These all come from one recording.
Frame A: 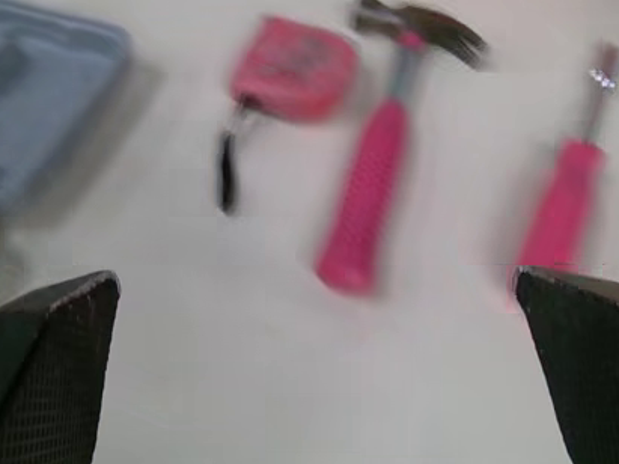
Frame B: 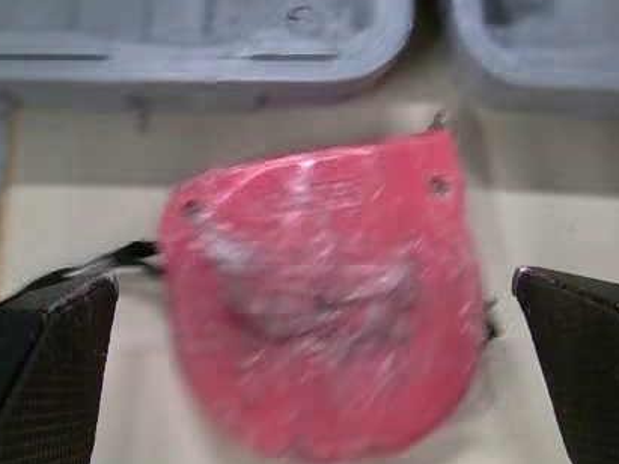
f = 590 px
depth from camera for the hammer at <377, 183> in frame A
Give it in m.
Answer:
0.256 metres, roughly.
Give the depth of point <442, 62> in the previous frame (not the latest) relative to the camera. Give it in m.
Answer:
The depth is 0.318 metres.
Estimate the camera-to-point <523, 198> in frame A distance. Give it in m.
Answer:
About 0.264 metres.
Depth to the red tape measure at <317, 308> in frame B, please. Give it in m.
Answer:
Depth: 0.106 metres.
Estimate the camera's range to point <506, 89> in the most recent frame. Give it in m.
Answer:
Depth: 0.117 metres.
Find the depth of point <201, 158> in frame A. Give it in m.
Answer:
Maybe 0.274 metres.
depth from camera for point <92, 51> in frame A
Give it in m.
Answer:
0.305 metres, roughly.
